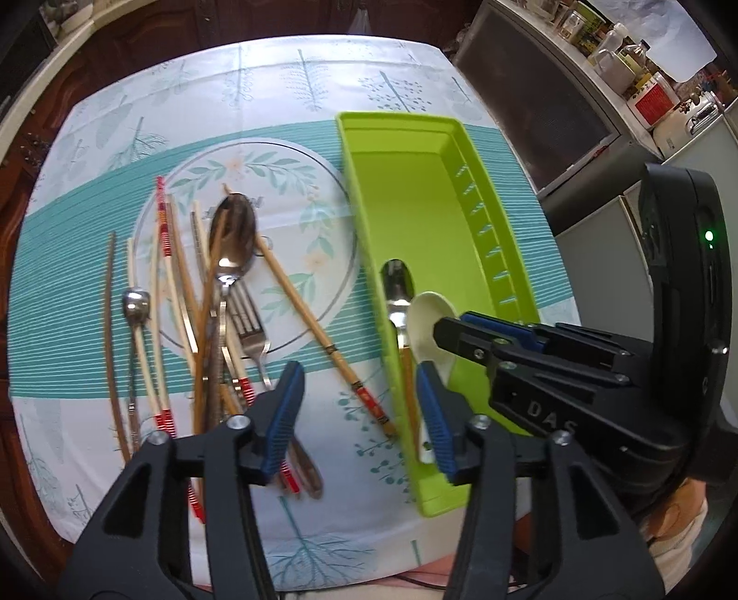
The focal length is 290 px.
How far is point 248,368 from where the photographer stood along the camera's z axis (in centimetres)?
18.3

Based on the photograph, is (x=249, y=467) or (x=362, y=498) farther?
(x=362, y=498)

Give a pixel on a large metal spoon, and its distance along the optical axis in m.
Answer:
(232,235), 0.183 m

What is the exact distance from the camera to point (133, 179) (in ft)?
0.63

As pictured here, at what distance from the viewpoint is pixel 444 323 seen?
6.40 inches

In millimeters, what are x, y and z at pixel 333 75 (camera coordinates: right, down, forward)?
(-42, -277, 271)

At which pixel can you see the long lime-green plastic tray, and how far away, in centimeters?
(415,194), 23.9 centimeters

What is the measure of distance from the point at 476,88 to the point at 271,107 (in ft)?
2.36

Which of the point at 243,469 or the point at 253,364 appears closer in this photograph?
the point at 243,469

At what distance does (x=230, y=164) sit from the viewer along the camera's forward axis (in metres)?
0.22

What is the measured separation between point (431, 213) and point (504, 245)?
0.07m

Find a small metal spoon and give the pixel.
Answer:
(135, 303)

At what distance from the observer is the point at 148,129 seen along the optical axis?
0.682ft

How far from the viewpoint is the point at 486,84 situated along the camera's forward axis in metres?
0.59

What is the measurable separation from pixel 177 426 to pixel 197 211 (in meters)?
0.17

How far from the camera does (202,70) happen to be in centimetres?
24.1

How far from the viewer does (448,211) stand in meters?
0.24

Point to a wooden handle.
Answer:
(408,379)

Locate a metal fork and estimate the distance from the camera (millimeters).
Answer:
(248, 328), 188 millimeters

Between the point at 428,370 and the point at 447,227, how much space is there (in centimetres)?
16.2

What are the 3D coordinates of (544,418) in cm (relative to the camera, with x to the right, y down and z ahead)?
(6.2, 4.2, 8.0)

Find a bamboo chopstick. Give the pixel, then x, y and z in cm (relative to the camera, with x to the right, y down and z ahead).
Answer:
(303, 314), at (-4.5, 1.0, 19.6)

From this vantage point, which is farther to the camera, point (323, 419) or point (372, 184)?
point (372, 184)
